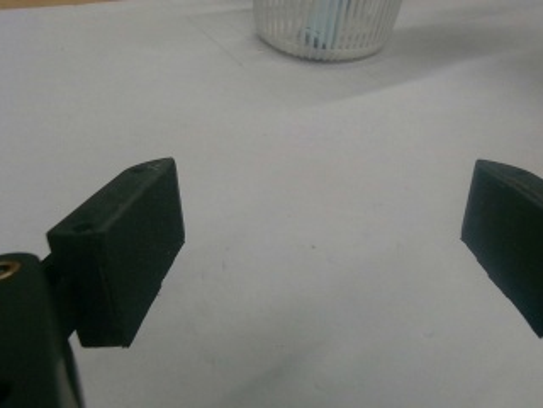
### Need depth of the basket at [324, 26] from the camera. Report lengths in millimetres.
282mm.

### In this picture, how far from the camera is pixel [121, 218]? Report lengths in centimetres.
Maybe 7.6cm.

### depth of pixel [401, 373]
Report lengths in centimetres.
Estimated at 13.5cm.

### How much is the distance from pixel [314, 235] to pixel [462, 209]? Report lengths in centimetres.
They're about 8.9cm apart.

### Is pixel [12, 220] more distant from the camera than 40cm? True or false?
false

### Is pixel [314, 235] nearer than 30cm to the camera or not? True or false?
true

